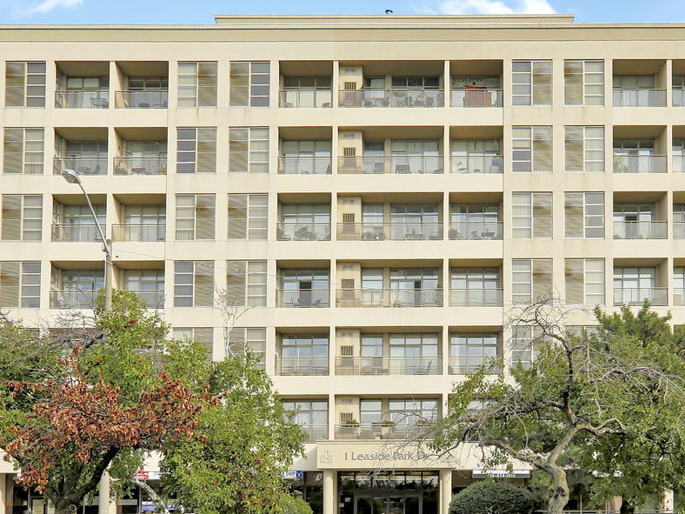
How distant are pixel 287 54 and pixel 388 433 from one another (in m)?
19.5

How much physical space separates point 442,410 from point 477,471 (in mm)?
3891

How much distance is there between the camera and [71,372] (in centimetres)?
1693

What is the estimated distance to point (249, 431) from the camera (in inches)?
1098

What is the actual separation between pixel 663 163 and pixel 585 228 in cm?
499

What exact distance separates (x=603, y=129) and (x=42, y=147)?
27.3 metres

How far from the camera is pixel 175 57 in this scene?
54.7 metres

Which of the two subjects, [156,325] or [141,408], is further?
[156,325]

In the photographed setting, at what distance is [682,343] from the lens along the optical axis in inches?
1609

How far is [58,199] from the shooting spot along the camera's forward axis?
55033 mm

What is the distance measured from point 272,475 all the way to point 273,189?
33.6 metres

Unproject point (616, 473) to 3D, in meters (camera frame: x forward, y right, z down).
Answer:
(37.87, 9.71, 7.66)

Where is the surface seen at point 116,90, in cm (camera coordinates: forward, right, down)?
(5480, -1107, -816)

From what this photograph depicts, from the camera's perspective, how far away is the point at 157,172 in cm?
5433

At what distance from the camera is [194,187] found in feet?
176

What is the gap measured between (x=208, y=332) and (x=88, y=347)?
35.4 m

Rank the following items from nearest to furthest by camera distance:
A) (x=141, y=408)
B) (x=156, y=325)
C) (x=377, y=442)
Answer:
(x=141, y=408) < (x=156, y=325) < (x=377, y=442)

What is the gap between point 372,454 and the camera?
48.7m

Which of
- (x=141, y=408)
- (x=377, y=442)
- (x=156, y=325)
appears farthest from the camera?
(x=377, y=442)

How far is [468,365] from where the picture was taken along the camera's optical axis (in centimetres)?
5221

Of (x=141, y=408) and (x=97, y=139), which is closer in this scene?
(x=141, y=408)

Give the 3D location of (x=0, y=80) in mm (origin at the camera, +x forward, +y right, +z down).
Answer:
(54699, -16601, -8554)
